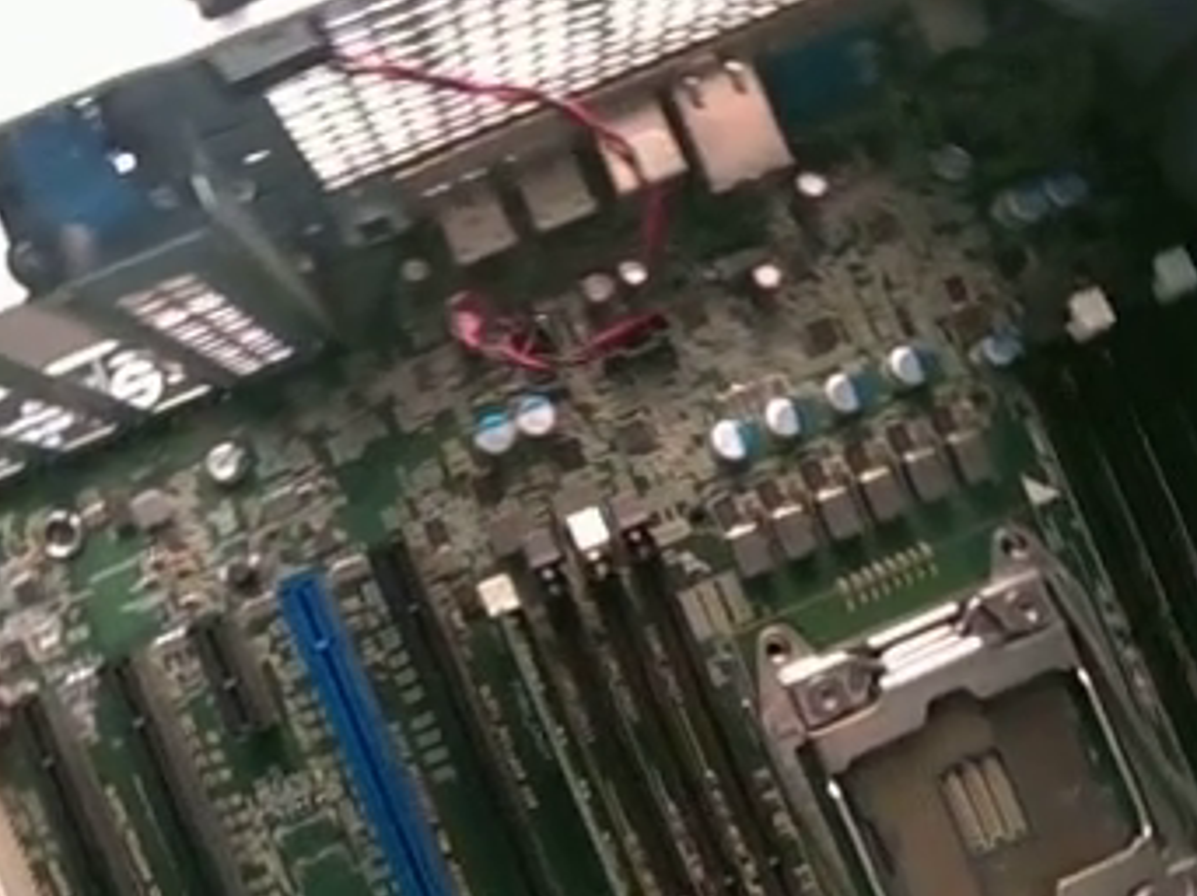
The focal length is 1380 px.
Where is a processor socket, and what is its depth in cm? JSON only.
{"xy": [974, 785], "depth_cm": 29.6}
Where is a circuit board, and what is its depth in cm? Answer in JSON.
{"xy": [446, 628], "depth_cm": 29.4}
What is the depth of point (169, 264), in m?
0.20
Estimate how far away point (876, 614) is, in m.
0.30
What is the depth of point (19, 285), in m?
0.19
